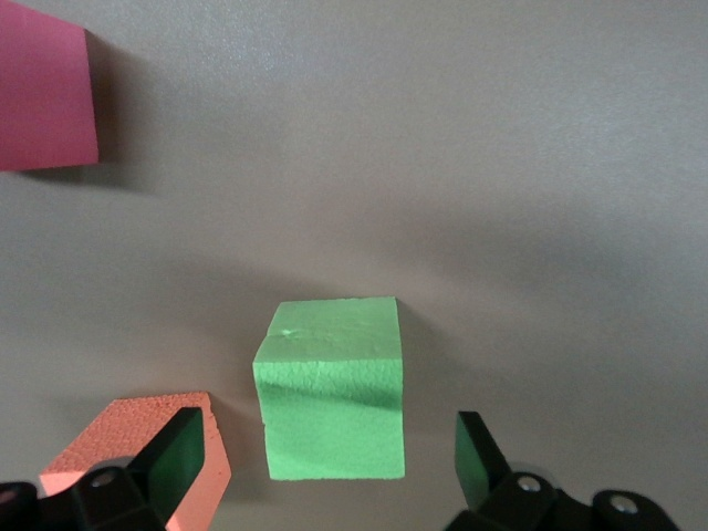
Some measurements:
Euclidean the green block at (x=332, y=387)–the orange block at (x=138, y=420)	5 inches.
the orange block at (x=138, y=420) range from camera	9 inches.
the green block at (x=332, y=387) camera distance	7 inches.
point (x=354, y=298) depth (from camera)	9 inches.
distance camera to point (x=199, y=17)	7 inches.
